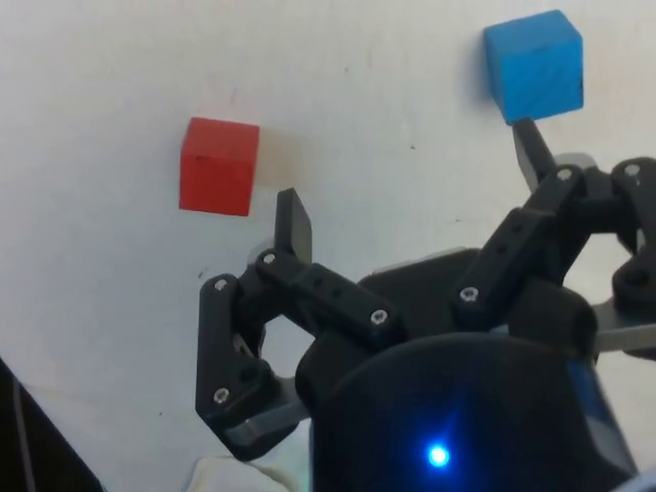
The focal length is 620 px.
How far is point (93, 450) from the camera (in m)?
0.723
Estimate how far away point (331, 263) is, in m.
0.547
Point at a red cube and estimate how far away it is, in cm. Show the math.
Location: (219, 166)
Opposite edges: (212, 212), (223, 121)
Span in the image = √((223 − 212)² + (212 − 121)²) = 92 px
True span ≈ 6.7 cm
Depth = focal length × true span / span in the image = 620 × 6.7 / 92 = 45.2 cm
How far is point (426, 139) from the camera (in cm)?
47.1
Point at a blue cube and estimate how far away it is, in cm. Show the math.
Location: (533, 67)
Opposite edges: (487, 78), (582, 56)
Span in the image = √((582 − 487)² + (78 − 56)²) = 98 px
True span ≈ 6.6 cm
Depth = focal length × true span / span in the image = 620 × 6.6 / 98 = 41.8 cm
